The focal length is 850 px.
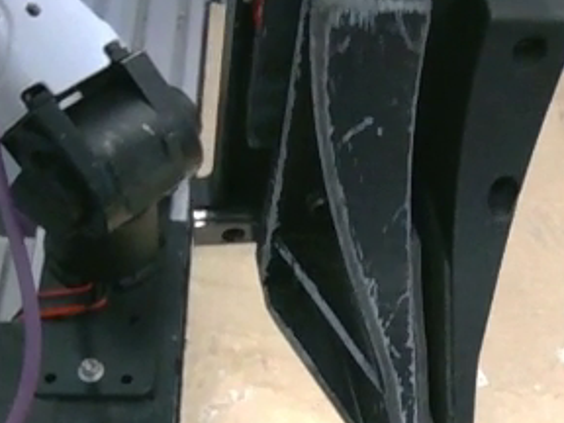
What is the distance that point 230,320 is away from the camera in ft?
1.797

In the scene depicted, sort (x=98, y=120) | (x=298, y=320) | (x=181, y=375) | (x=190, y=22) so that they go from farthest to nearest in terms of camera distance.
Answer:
(x=190, y=22)
(x=181, y=375)
(x=98, y=120)
(x=298, y=320)

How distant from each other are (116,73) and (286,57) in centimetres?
29.0

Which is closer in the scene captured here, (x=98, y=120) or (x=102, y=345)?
(x=98, y=120)

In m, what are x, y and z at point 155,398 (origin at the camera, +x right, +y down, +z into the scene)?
(-0.070, 0.108, 0.508)

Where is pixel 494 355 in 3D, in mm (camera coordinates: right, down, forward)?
(137, 93, 537)

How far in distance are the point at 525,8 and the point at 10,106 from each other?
0.329m

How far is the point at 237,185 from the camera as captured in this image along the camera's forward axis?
225 millimetres

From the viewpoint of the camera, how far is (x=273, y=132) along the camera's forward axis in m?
0.196

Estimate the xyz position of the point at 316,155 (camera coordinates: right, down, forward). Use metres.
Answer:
(0.008, -0.012, 0.192)

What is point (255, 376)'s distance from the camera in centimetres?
52.2

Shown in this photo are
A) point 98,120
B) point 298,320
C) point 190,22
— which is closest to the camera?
point 298,320

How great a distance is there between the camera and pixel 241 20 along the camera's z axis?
0.610 ft

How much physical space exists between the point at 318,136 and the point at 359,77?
0.61 inches

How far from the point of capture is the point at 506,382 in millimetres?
525

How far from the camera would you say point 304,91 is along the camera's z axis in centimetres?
17.8

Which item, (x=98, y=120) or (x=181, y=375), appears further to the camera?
(x=181, y=375)

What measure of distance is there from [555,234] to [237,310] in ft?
0.774

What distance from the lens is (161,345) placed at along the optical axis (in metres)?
0.526

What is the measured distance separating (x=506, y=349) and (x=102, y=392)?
24.7 centimetres

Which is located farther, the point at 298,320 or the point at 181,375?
the point at 181,375

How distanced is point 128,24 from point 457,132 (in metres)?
0.540

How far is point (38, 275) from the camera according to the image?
0.554 meters
